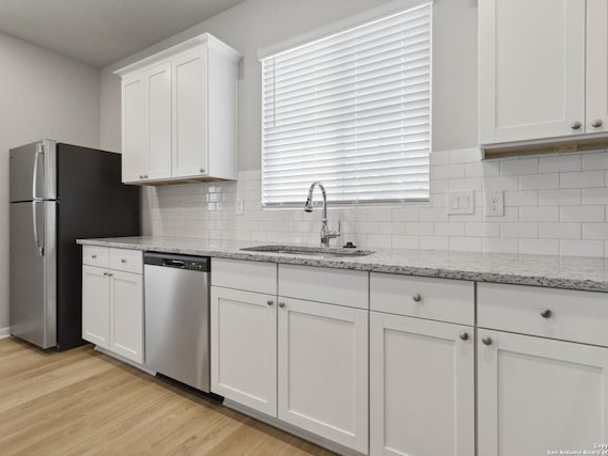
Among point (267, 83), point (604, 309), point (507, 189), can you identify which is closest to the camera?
point (604, 309)

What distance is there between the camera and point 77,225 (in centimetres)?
286

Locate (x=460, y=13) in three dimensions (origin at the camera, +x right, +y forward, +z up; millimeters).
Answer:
(814, 1839, 1122)

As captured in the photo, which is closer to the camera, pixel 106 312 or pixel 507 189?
pixel 507 189

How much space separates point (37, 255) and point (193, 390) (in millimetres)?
1750

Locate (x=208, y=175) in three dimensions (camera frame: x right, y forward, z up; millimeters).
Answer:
(-679, 2475, 373)

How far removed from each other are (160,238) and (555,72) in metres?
2.82

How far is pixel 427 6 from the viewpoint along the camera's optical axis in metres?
1.93

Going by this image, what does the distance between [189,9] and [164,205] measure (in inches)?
64.7

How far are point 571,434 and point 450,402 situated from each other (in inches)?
13.5

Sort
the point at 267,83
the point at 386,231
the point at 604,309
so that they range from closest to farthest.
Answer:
the point at 604,309, the point at 386,231, the point at 267,83

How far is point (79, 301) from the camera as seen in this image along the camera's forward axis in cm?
288

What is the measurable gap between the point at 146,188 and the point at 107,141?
92 cm

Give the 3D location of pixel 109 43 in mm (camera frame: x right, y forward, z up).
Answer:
(-1828, 3241, 1736)

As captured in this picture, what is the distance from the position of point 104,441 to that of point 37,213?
75.9 inches

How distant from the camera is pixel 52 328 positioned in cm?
273

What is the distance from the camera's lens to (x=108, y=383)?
2257 mm

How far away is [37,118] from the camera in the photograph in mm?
3291

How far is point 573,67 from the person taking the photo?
133 centimetres

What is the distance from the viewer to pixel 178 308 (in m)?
2.07

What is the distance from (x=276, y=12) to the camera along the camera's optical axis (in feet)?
8.17

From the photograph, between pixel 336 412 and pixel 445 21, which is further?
pixel 445 21

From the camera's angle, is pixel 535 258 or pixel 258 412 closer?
pixel 535 258
